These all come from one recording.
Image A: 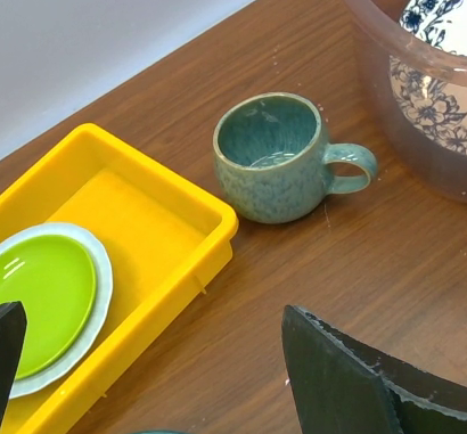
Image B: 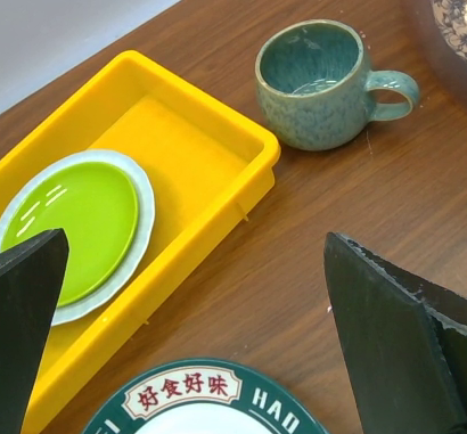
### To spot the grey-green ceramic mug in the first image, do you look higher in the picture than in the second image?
no

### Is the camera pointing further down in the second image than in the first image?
yes

